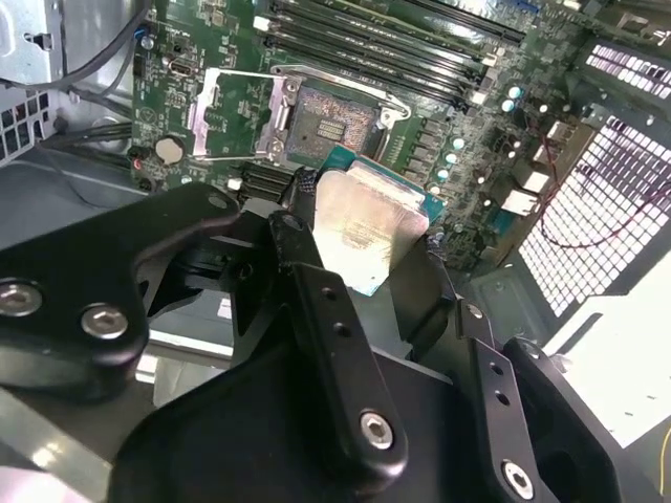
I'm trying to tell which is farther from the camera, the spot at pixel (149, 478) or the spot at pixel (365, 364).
The spot at pixel (365, 364)
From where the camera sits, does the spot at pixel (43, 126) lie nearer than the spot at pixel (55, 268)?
Nope
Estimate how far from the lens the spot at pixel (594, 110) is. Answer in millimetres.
267 mm
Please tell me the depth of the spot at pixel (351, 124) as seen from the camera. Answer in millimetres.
301 mm
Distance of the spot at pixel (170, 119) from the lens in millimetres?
305 mm
